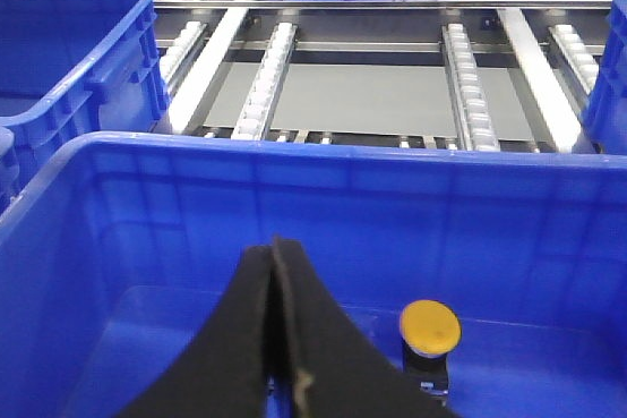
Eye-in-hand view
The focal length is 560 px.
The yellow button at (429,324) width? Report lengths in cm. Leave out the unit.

3.8

